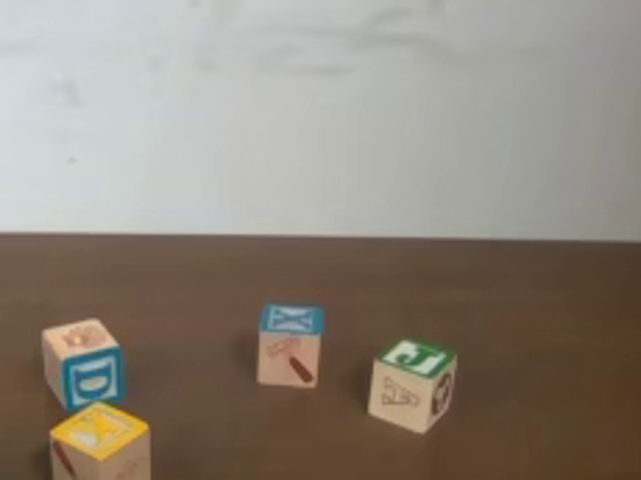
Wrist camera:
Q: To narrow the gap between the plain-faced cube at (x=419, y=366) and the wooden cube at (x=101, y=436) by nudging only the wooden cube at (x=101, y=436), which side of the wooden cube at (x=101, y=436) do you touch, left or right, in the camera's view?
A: left
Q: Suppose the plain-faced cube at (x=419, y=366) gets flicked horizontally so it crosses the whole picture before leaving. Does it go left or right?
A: left
